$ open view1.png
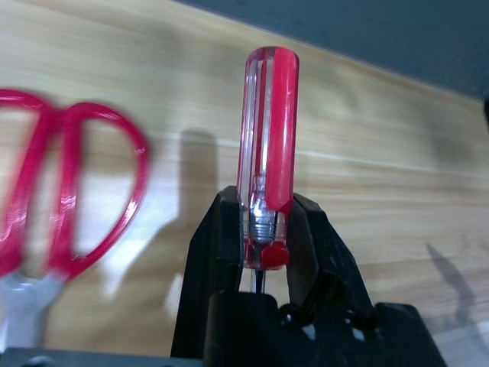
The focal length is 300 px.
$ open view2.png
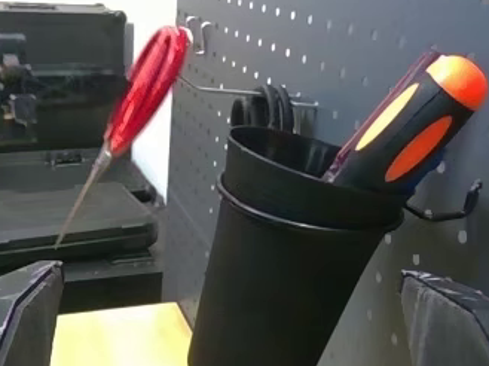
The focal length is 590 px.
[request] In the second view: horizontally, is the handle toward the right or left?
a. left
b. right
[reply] b. right
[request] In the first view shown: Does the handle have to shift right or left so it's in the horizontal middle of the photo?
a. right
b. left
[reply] a. right
